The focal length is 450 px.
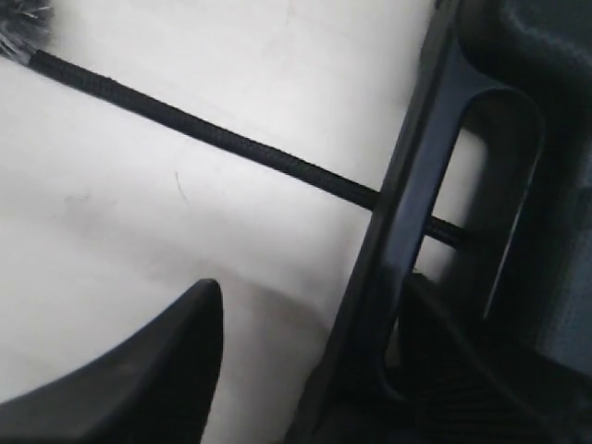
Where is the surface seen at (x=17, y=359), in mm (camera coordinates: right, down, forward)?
(-101, 57, 167)

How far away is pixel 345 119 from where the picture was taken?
184 millimetres

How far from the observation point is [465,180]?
190 millimetres

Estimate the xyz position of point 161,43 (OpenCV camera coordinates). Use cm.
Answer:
(-5.1, -6.1, 17.6)

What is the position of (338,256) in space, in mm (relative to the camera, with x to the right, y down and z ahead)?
(17, 22, 182)

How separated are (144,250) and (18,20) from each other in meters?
0.095

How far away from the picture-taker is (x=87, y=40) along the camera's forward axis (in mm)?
173

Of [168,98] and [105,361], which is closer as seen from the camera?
[105,361]

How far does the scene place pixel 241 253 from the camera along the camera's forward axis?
0.583ft

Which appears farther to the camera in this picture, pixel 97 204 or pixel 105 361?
pixel 97 204

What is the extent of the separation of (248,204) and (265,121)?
0.111ft

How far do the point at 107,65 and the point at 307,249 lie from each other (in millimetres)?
104

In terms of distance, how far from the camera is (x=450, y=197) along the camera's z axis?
189 mm

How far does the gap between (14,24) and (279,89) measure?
98 mm

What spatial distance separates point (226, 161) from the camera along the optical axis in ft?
0.584

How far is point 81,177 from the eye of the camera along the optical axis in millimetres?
171

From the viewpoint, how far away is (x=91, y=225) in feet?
0.562

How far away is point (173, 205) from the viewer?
0.575ft

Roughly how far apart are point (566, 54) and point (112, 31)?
0.154m

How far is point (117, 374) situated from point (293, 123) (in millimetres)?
128

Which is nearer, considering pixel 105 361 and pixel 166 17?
pixel 105 361
